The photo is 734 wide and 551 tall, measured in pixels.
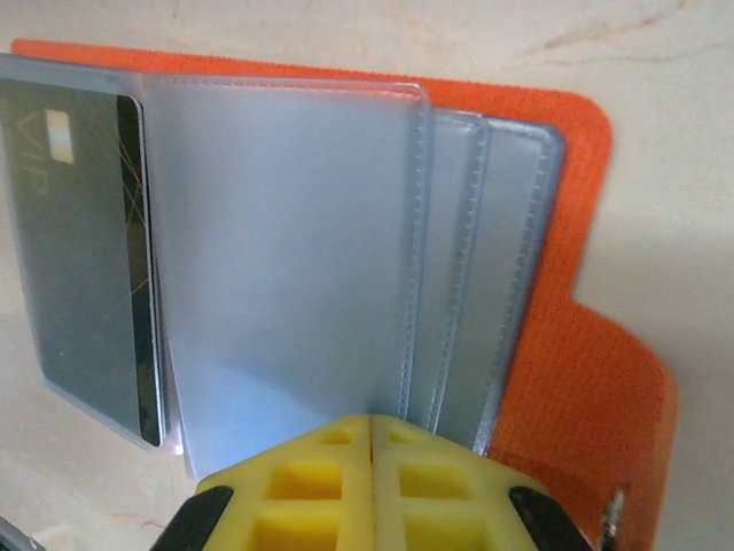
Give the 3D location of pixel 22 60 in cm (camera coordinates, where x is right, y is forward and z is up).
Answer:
(-8.7, 11.3, 5.5)

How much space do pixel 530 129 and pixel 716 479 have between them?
0.061 metres

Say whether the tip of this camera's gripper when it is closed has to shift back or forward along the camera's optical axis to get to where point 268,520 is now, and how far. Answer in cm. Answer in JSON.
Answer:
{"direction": "back", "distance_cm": 3.4}

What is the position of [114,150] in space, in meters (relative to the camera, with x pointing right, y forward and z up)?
(-0.056, 0.099, 0.028)

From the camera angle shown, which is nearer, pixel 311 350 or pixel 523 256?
pixel 523 256

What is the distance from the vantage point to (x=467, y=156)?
0.070 meters

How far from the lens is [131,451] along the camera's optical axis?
0.154m

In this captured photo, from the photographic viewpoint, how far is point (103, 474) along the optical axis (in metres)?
0.169

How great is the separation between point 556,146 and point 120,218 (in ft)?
0.309

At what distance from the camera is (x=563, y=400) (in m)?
0.075

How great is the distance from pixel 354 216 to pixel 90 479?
16.9 centimetres

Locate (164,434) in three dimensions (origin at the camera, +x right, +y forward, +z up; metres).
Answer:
(-0.057, 0.128, -0.046)

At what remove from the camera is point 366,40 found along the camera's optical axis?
0.075 metres

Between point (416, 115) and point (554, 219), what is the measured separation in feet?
0.089

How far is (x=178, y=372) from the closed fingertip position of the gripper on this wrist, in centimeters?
5.3

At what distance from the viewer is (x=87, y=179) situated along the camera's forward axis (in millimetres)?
105

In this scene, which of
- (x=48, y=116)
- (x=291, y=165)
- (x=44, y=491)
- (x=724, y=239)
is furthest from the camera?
(x=44, y=491)

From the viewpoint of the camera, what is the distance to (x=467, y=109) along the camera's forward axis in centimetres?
7.1

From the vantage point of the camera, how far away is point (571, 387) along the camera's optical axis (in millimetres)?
74

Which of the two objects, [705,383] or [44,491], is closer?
[705,383]

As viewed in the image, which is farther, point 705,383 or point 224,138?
point 224,138

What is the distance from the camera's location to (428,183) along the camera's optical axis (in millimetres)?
73

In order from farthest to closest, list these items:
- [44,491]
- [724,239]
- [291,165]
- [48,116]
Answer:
[44,491] → [48,116] → [291,165] → [724,239]

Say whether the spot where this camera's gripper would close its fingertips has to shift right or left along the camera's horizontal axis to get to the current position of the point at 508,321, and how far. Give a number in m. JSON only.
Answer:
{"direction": "right", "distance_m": 0.023}

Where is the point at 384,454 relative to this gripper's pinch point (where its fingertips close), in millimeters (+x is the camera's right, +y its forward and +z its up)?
(2, -20, 4)

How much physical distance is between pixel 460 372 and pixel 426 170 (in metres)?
0.036

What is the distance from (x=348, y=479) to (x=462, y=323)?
0.104ft
